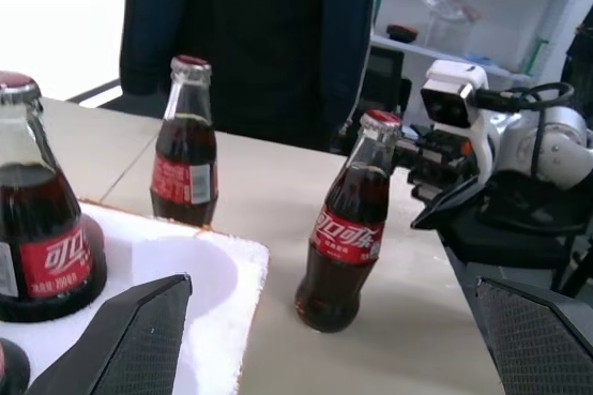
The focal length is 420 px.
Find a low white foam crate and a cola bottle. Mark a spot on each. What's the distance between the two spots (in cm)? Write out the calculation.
Low white foam crate: pixel (147, 249), depth ~ 25.5 cm
Cola bottle: pixel (344, 249), depth ~ 32.2 cm
Gap in the image plane ~ 12.7 cm
Depth gap = 32.2 - 25.5 = 6.7 cm
Straight-line distance = sqrt(gap in the image plane**2 + depth gap**2) = sqrt(12.7**2 + 6.7**2) = 14.4 cm
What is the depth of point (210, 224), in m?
0.384
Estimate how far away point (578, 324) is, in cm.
7.0
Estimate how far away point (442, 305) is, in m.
0.419
